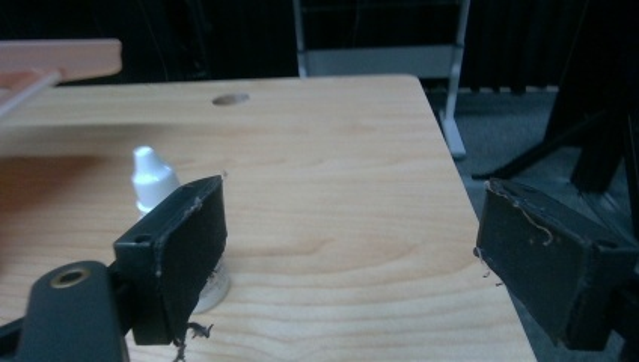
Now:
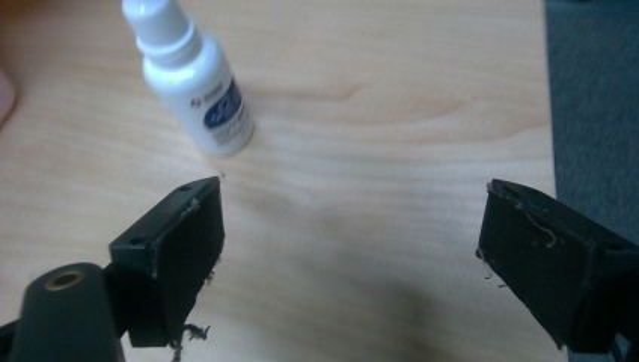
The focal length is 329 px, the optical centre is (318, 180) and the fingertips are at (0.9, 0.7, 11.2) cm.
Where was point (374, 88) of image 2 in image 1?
[338, 241]
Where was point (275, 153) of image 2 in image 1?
[250, 306]
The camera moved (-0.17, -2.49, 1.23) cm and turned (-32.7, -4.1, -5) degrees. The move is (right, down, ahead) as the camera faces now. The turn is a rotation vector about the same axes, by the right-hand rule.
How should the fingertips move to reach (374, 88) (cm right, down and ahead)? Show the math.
Match in image 1: (338, 241)
Lens distortion: small
Without the rotation = (338, 241) rotated by (32.7, 4.1, 5) degrees = (367, 49)
Parallax in y = 49 - 88 = -39 px
Pixels from centre = 49 - 180 = -131 px
Depth = (focal length · move down - pixels from centre · move ahead) / parallax = (329 · (-2.49) - (-131) · 1.23) / (-39) = (-819.21 - (-161.13)) / (-39) = -658.08 / (-39) = 16.9 cm
Right of the camera = (x - centre x) · depth / focal length = (374 - 318) · 16.9 / 329 = 2.9 cm
Down from the camera = (y - centre y) · depth / focal length = (88 - 180) · 16.9 / 329 = -4.7 cm
Offset = (right, down, depth) - fingertips = (2.9, -4.7, 16.9) - (0.9, 0.7, 11.2) = (2.0, -5.4, 5.7) cm
Between the fingers? no
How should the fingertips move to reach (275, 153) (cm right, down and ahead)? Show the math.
Match in image 1: (250, 306)
Lens distortion: small
Without the rotation = (250, 306) rotated by (32.7, 4.1, 5) degrees = (275, 106)
Parallax in y = 106 - 153 = -47 px
Pixels from centre = 106 - 180 = -74 px
Depth = (focal length · move down - pixels from centre · move ahead) / parallax = (329 · (-2.49) - (-74) · 1.23) / (-47) = (-819.21 - (-91.02)) / (-47) = -728.19 / (-47) = 15.5 cm
Right of the camera = (x - centre x) · depth / focal length = (275 - 318) · 15.5 / 329 = -2.0 cm
Down from the camera = (y - centre y) · depth / focal length = (153 - 180) · 15.5 / 329 = -1.3 cm
Offset = (right, down, depth) - fingertips = (-2.0, -1.3, 15.5) - (0.9, 0.7, 11.2) = (-2.9, -2.0, 4.3) cm
Between the fingers? no
